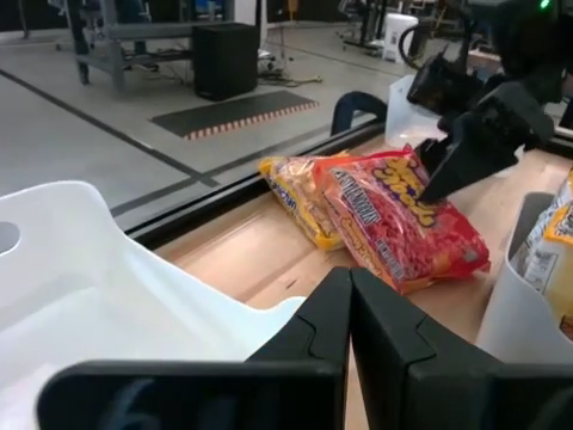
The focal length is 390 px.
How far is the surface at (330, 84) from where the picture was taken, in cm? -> Its depth is about 446.8 cm.
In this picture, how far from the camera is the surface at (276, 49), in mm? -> The camera is 5191 mm from the surface at (276, 49).
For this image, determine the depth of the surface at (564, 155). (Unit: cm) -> Approximately 59.2 cm.
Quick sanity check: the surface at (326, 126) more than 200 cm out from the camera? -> Yes.
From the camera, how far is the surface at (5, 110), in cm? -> Its depth is about 296.1 cm.
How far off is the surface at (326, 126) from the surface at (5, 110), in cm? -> About 241.3 cm, straight-line.
